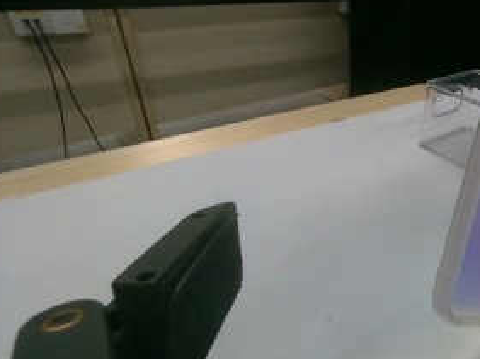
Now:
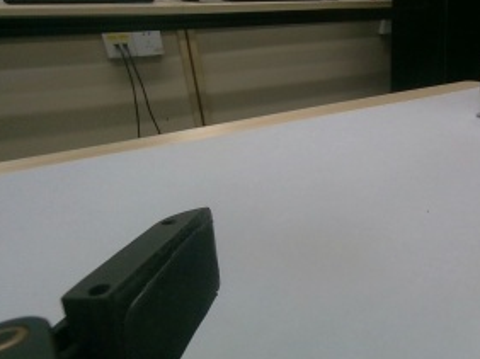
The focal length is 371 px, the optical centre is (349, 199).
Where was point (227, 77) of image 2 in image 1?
[167, 59]
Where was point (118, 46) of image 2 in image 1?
[27, 22]
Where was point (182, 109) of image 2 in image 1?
[117, 95]
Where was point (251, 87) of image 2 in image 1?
[196, 70]
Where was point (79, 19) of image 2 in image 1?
out of view
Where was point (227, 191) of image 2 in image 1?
[69, 283]
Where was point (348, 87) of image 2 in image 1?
[305, 70]
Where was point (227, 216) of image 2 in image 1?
hidden
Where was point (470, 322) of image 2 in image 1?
out of view
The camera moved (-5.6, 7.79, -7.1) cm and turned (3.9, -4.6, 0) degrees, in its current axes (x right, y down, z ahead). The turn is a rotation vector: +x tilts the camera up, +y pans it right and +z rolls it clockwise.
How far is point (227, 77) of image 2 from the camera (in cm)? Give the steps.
In image 1: (167, 59)
Lens distortion: small
With the camera's turn undone = (167, 59) rotated by (-3.9, 4.6, 0) degrees = (206, 91)
Disparity in x = 206 − 227 = -21 px
Pixels from centre = 206 − 349 = -143 px
Depth = (focal length × move right − pixels from centre × move ahead) / disparity = (371 × (-5.6) − (-143) × (-7.1)) / (-21) = (-2077.6 − 1015.3) / (-21) = -3092.9 / (-21) = 147.3 cm
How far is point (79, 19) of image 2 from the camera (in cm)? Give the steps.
In image 1: out of view, so can't triangulate
Depth by eye ≈ 86.2 cm
